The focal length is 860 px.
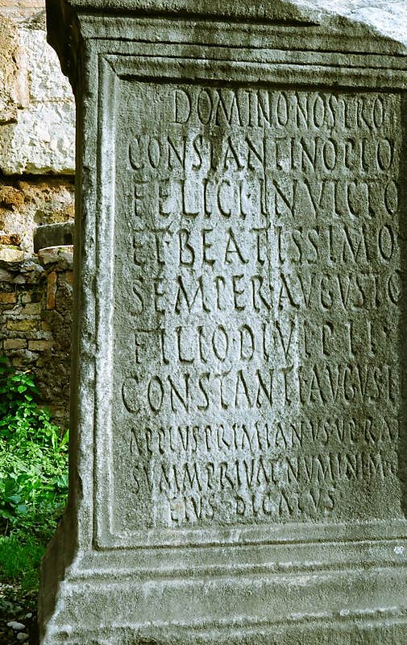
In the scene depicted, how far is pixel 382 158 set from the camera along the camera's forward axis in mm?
2278

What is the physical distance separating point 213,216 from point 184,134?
0.22m

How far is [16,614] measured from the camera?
2834 millimetres

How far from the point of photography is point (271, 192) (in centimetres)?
224

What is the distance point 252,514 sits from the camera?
2250mm

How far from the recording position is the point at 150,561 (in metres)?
2.16

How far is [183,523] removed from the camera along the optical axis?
222 cm

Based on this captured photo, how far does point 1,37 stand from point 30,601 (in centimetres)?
492

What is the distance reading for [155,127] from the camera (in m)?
2.20

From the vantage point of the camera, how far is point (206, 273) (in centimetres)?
222

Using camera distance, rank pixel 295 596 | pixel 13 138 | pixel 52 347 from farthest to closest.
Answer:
pixel 13 138 → pixel 52 347 → pixel 295 596

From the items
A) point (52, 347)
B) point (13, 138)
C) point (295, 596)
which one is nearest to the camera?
point (295, 596)

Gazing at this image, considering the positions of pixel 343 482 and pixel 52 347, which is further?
pixel 52 347

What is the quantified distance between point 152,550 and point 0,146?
5136 mm

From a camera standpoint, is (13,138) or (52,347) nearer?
(52,347)

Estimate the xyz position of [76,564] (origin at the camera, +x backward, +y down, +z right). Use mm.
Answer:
(-2123, 594, -309)

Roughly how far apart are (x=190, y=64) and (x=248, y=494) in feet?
3.66

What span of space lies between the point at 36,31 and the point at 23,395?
308 cm

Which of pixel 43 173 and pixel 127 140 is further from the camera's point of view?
pixel 43 173

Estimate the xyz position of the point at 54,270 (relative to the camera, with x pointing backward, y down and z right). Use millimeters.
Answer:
(-5256, -313, -901)

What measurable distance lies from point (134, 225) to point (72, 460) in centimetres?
62

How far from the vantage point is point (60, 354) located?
5156 millimetres

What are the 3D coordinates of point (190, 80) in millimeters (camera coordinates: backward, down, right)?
(-2195, -616, -32)
